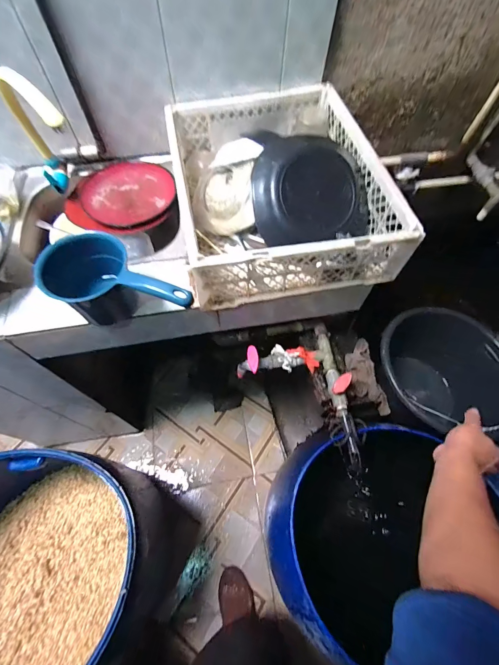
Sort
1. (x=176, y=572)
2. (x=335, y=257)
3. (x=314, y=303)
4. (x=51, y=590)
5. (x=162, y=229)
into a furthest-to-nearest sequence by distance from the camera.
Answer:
1. (x=176, y=572)
2. (x=51, y=590)
3. (x=162, y=229)
4. (x=314, y=303)
5. (x=335, y=257)

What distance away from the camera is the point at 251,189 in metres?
0.605

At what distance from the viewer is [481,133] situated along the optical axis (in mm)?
942

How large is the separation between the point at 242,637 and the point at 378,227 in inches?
39.82

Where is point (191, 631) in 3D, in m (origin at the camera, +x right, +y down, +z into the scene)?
(-0.192, 0.986, 1.031)

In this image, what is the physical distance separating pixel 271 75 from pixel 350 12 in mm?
189

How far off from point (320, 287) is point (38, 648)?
1.249m

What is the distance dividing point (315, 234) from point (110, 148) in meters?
0.573

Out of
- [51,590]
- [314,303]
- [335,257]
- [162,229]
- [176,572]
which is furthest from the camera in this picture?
[176,572]

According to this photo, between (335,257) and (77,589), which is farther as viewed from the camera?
(77,589)

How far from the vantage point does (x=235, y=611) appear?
3.372 ft

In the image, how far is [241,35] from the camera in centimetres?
63.6

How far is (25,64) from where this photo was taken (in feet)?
2.036

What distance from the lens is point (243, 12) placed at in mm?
604

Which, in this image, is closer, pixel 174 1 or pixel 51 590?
pixel 174 1

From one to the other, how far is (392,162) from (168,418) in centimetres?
128.8

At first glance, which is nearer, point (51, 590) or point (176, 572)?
point (51, 590)

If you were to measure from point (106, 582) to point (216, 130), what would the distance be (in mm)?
1350

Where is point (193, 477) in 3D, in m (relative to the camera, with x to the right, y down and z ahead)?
(-0.230, 0.598, 1.290)

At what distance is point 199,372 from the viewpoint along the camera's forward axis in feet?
4.756

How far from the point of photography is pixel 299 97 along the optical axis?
74.3 centimetres

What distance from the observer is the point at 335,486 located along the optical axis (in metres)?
0.674

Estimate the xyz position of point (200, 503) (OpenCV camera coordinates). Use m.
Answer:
(-0.196, 0.680, 1.240)
